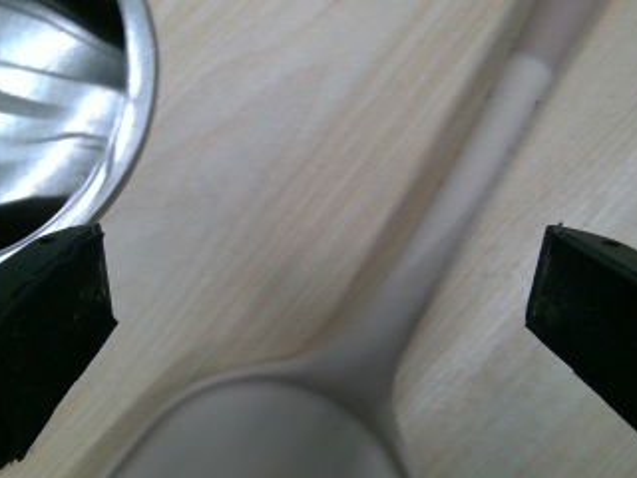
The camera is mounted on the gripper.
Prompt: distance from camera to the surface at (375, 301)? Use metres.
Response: 0.140 metres from the camera.

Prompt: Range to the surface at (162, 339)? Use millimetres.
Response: 139 millimetres from the camera.

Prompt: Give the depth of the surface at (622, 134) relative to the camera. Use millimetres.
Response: It's roughly 143 millimetres from the lens.

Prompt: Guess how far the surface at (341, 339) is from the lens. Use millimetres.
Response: The surface at (341, 339) sits about 139 millimetres away.

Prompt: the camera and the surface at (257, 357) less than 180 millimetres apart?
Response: Yes.

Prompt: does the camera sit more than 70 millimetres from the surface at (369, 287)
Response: Yes.

